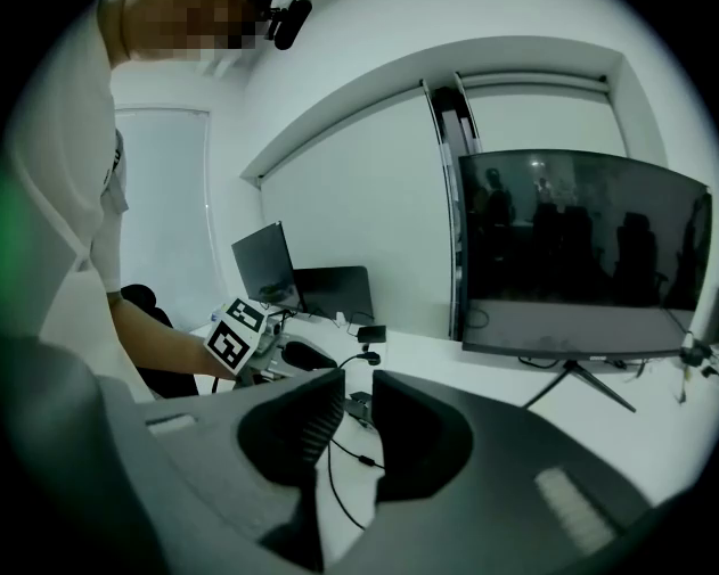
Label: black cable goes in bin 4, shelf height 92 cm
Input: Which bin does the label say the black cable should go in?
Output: The label says the black cable goes in bin 4.
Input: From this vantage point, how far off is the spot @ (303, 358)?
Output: That's 28.9 cm.
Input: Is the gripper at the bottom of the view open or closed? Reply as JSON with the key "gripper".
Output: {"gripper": "open"}
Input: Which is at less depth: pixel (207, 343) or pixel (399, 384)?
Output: The closer one is pixel (399, 384).
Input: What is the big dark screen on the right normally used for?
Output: Displaying images from a computer
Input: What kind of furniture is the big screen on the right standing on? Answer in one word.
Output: Desk
